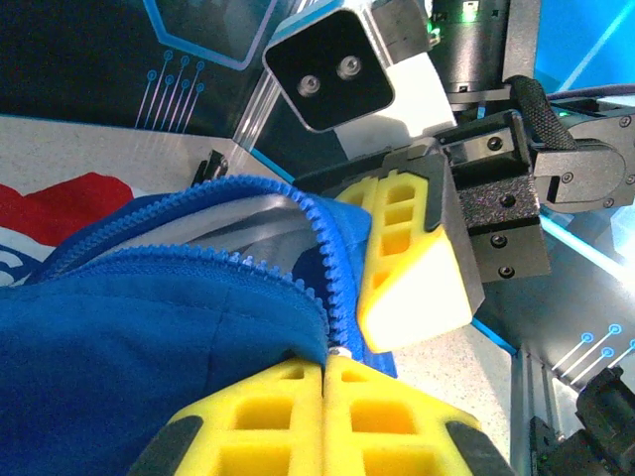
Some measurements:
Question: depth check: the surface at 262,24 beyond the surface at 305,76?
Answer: yep

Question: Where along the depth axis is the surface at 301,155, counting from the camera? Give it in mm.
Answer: Roughly 877 mm.

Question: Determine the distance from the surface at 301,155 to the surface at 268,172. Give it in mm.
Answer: Best guess: 105 mm.

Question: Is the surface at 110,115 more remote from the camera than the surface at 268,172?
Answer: nope

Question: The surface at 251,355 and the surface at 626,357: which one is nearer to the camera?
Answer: The closer one is the surface at 251,355.

